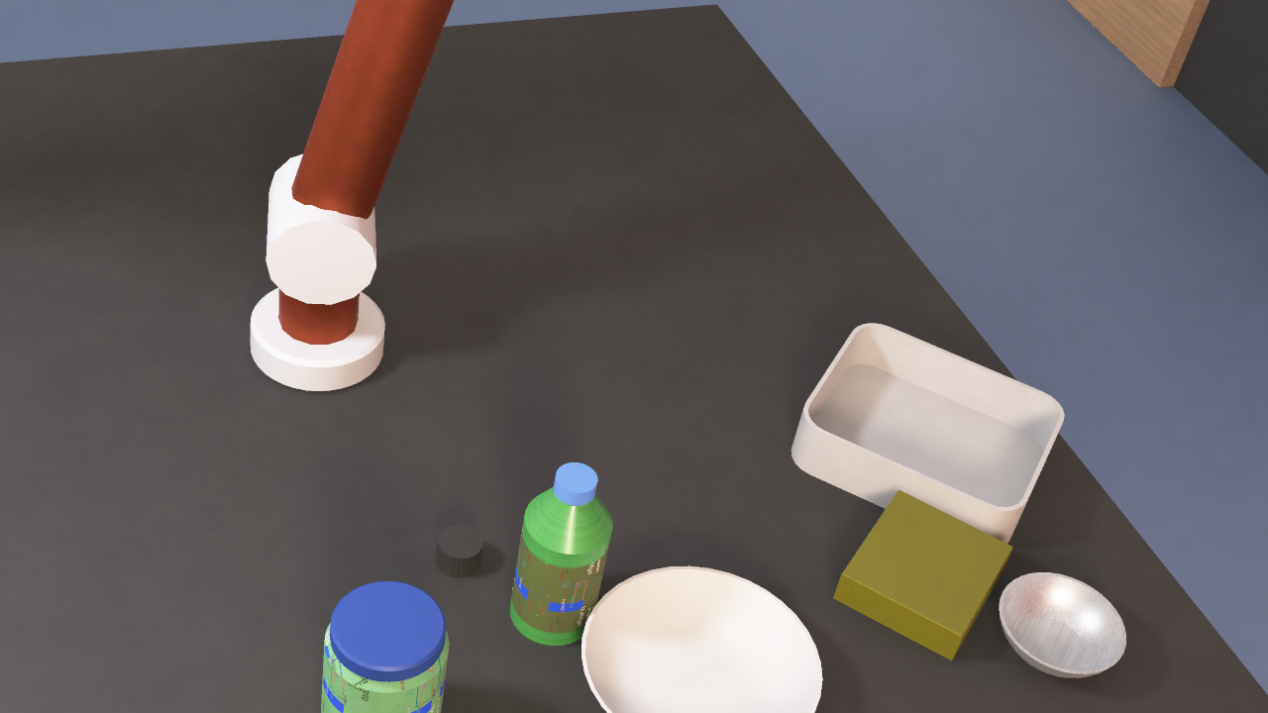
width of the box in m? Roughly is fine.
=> 0.1 meters
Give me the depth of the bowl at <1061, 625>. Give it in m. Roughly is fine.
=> 1.4 meters
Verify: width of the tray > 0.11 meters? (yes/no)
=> yes
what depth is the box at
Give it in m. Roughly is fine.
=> 1.3 meters
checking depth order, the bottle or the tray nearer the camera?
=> the bottle
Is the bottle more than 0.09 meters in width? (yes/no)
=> no
